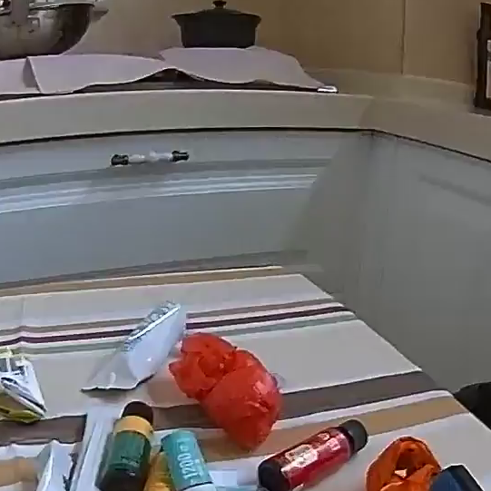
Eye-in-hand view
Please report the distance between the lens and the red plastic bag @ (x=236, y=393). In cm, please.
Somewhere near 31.6 cm.
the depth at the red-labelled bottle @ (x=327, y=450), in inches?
The depth is 11.5 in.
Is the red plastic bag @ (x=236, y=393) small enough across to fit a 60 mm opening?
Yes.
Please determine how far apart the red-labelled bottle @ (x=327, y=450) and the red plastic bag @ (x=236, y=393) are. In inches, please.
Straight line: 2.4 in.
